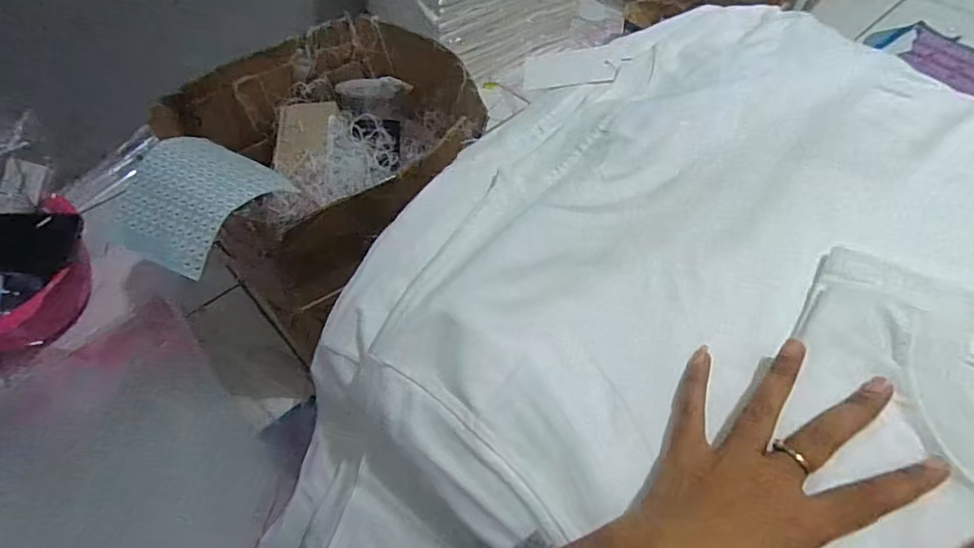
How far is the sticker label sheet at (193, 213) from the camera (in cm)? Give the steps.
Opposite edges: (107, 230), (295, 188)
Real size ≈ 18.1 cm
Size in the image = sqrt((295 - 107)^2 + (230 - 188)^2) = 193 px
Focal length ≈ 550 px
Depth = focal length * real size / size in the image = 550 * 18.1 / 193 = 51.6 cm
